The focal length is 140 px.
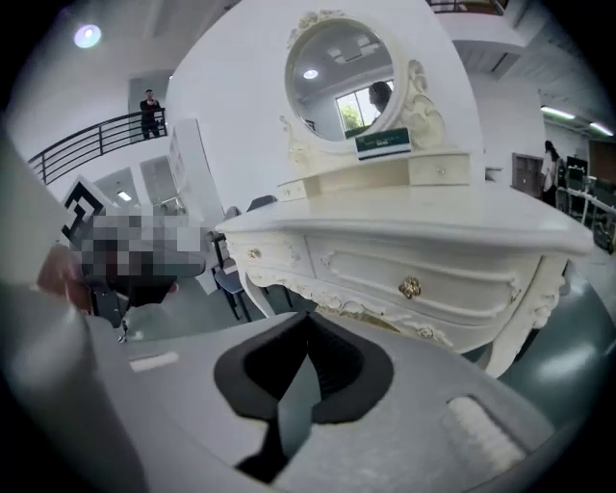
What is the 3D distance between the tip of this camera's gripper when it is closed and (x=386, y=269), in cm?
15.5

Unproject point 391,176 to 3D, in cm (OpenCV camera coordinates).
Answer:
(26.0, -21.2, 40.5)

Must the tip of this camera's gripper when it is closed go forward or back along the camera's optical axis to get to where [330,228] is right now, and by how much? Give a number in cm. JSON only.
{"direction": "forward", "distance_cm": 12.4}

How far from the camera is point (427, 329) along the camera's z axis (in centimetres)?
18.2

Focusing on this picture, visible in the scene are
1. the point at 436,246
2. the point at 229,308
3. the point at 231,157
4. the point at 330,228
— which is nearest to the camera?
the point at 436,246

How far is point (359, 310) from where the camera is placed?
0.924 ft

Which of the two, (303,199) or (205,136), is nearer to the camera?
(303,199)

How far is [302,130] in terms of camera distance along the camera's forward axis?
0.541m

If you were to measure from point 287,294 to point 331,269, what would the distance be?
2.763 ft

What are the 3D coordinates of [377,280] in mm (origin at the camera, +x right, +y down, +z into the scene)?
(112, 61, 222)

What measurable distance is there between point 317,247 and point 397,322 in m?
0.209

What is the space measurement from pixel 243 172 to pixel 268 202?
0.329 meters

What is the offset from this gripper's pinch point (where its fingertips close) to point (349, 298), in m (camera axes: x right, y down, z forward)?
(0.091, 0.061, 0.181)

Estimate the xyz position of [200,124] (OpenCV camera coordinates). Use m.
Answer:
(-1.115, -1.215, 1.029)

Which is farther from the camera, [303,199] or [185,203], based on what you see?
[185,203]

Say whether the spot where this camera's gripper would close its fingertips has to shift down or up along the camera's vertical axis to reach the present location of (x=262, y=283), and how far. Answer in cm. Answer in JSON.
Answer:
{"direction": "down", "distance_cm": 9.4}

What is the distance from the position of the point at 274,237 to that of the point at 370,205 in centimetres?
22.8

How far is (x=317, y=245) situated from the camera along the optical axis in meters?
0.283

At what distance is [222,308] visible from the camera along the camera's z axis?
115.7cm

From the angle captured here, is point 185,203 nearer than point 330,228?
No

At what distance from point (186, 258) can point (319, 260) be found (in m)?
0.231

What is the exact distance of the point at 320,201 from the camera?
415mm

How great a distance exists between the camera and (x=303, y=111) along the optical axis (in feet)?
1.689

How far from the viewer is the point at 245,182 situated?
38.85 inches

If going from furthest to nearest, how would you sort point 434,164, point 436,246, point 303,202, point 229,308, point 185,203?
point 185,203, point 229,308, point 303,202, point 434,164, point 436,246

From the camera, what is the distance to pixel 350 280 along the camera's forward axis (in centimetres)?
26.7

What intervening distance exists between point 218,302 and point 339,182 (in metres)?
1.466
